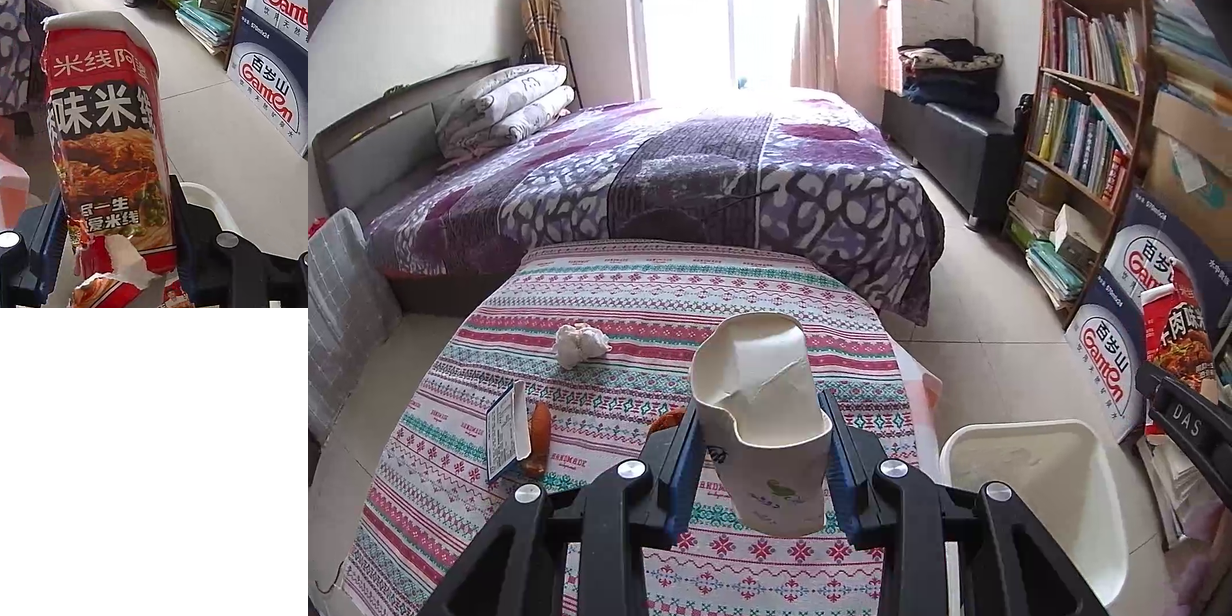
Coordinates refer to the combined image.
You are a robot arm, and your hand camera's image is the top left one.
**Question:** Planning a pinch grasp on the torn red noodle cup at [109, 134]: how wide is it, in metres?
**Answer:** 0.034 metres.

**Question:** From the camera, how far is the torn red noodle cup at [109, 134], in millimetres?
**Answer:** 86 millimetres.

